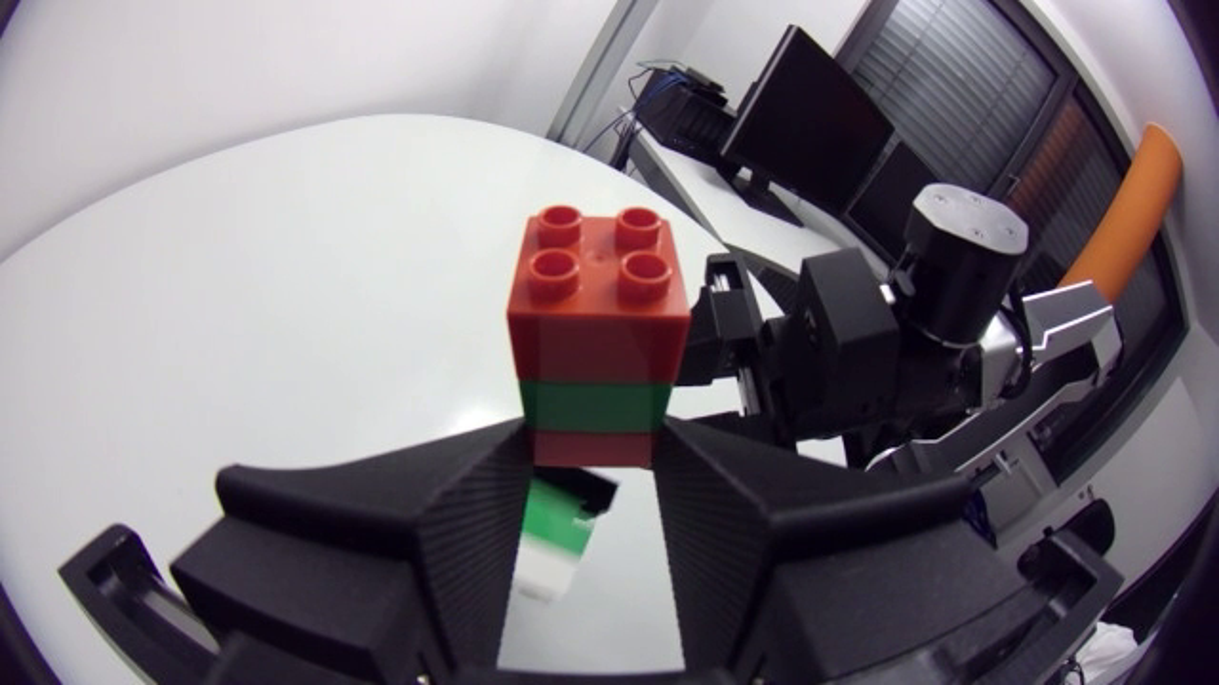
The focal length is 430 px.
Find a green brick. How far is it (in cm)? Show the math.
Position in the image: (595, 408)
Edge pixels: (524, 405), (663, 409)
Span in pixels = √((663 - 524)² + (409 - 405)²) = 139 px
True span ≈ 3.0 cm
Depth = focal length · true span / span in pixels = 430 · 3.0 / 139 = 9.3 cm
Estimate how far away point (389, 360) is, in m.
0.351
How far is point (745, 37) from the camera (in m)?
1.593
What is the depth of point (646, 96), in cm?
127.6
